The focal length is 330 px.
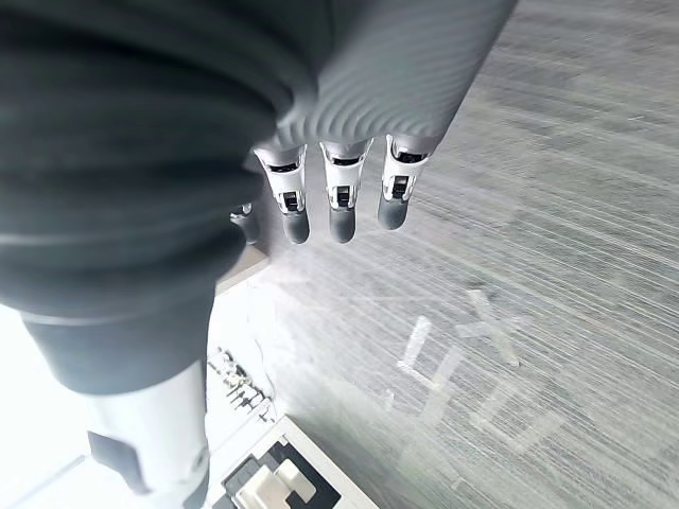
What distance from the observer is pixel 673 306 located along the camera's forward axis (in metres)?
0.551

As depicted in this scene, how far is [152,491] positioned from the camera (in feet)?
0.233

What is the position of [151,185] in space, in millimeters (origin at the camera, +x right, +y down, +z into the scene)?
(-27, -14, 53)

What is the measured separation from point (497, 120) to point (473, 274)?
0.332 m

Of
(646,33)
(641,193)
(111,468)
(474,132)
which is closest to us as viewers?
(111,468)

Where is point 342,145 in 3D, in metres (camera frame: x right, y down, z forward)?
(0.008, -0.054, 0.144)

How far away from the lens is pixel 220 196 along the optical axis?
6.2cm

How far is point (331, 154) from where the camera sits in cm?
15.4

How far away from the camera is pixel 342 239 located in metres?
0.211

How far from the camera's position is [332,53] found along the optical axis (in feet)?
0.229

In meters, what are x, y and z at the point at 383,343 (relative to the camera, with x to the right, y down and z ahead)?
(0.209, 0.248, 1.148)

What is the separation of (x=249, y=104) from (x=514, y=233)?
752mm

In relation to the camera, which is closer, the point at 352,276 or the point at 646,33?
the point at 646,33

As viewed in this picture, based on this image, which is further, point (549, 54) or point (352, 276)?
point (352, 276)

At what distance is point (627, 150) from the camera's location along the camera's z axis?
0.520 meters

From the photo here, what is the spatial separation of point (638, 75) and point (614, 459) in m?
0.777

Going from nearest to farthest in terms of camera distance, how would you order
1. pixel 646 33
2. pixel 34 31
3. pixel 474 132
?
pixel 34 31 < pixel 646 33 < pixel 474 132

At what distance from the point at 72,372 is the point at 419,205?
2.694 ft

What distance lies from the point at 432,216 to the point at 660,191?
0.390m

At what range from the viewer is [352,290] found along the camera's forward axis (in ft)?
3.731

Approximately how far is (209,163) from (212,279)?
0.86 inches

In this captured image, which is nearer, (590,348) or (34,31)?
(34,31)

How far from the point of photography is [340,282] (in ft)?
3.844
